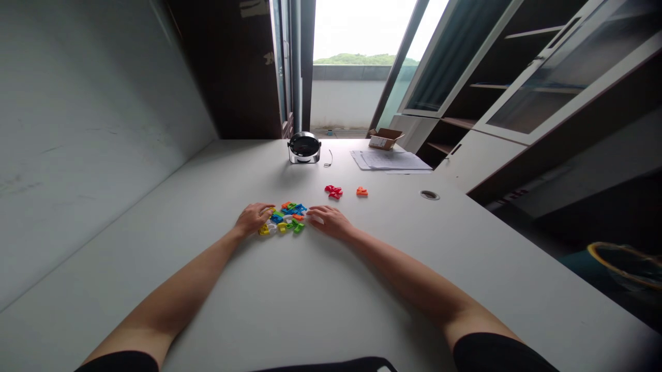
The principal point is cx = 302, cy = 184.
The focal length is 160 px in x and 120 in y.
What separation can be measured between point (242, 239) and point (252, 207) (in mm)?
120

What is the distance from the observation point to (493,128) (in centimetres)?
124.0

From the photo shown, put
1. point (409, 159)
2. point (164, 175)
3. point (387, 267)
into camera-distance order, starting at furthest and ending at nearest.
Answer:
point (409, 159)
point (164, 175)
point (387, 267)

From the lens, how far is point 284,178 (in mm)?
690

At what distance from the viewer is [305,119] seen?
190.7 cm

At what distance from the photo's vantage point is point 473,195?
1350 millimetres

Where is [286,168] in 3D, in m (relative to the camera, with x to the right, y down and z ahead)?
(-0.076, -0.102, 0.757)

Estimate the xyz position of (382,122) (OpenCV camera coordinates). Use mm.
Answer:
(1064, -1102, 2128)

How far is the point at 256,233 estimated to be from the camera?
46.5 centimetres

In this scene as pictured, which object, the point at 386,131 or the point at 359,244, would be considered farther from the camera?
the point at 386,131

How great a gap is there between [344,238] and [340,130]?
3071 mm

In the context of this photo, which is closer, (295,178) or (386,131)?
(295,178)

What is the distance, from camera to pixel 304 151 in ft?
2.23

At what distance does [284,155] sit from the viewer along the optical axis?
87.8 centimetres

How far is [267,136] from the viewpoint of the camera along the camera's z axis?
108.4 cm

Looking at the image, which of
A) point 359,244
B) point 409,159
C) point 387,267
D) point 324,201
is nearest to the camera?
point 387,267

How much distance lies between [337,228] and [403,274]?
171 millimetres

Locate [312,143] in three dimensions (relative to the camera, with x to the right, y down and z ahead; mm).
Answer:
(47, -247, 719)

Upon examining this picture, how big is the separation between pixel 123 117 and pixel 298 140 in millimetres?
605

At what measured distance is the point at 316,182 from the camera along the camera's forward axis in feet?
2.24

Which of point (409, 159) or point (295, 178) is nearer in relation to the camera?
point (295, 178)

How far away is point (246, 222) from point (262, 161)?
0.48 m

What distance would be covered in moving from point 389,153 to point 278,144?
2.168 feet
